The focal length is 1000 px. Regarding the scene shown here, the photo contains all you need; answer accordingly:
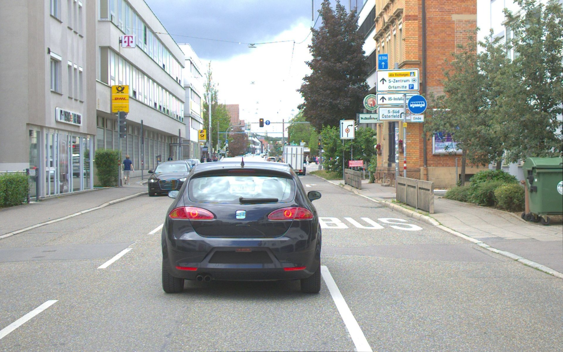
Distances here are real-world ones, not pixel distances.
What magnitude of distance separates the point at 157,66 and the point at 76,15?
38551mm

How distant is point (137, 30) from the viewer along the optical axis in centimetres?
6942

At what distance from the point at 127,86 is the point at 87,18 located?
57.1ft

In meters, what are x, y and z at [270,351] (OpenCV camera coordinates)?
(-0.07, 1.39, 7.89)

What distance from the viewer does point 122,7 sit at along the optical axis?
62.7 metres

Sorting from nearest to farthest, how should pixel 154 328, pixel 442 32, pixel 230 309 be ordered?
pixel 154 328 < pixel 230 309 < pixel 442 32

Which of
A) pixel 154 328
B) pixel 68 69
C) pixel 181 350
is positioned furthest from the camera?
pixel 68 69

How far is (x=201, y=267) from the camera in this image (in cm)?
1010

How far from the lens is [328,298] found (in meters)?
10.7

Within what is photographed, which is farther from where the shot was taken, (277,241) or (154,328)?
(277,241)

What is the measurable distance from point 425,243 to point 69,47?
23.6 m

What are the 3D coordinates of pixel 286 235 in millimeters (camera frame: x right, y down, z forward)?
(67, 634, 10166)

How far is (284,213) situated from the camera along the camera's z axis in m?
10.0

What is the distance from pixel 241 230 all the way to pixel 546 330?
3.10 metres

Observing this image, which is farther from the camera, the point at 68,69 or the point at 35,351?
the point at 68,69

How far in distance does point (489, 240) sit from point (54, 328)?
11.2 m

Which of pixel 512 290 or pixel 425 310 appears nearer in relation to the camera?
pixel 425 310

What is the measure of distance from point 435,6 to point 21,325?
34.5 metres

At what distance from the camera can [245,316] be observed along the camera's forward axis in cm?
942

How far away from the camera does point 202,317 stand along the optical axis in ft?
30.9

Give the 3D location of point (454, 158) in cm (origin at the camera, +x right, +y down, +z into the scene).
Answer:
(724, -57, 4149)

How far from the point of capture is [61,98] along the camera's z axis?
36.8m

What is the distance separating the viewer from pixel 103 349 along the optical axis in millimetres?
7826
